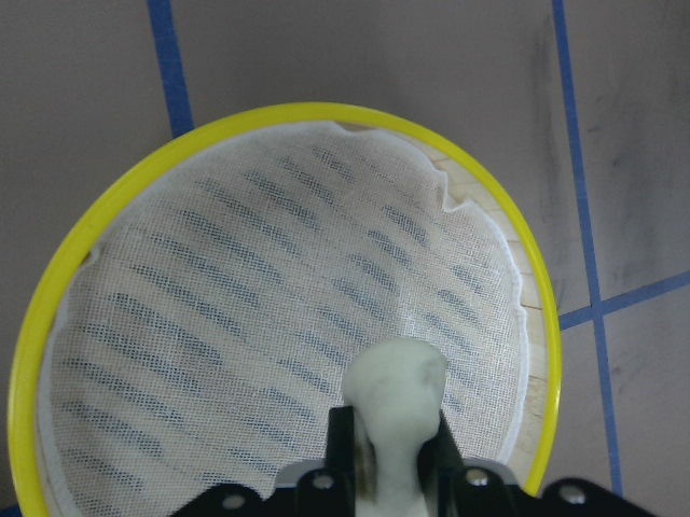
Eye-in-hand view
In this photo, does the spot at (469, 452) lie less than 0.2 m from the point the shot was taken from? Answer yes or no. No
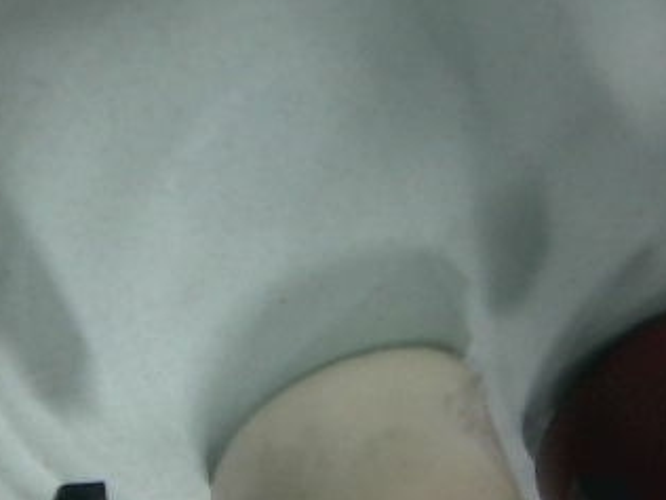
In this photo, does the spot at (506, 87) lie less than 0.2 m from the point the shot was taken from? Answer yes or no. Yes
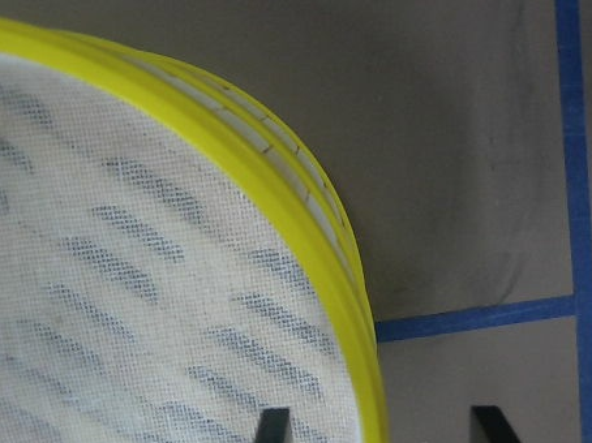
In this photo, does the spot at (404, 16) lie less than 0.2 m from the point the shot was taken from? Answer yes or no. No
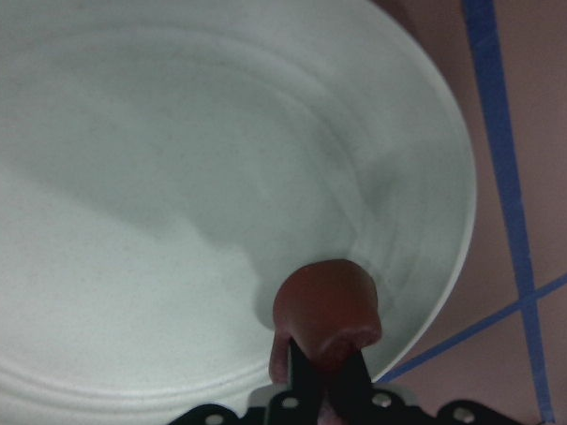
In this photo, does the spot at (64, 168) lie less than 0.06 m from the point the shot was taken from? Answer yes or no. No
